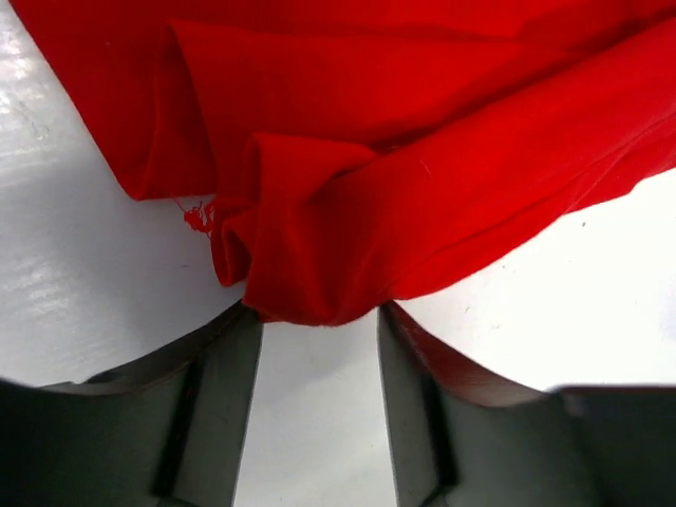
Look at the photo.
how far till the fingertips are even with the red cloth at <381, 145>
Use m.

0.036 metres

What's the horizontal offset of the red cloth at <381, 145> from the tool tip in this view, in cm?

Right 2.1 centimetres

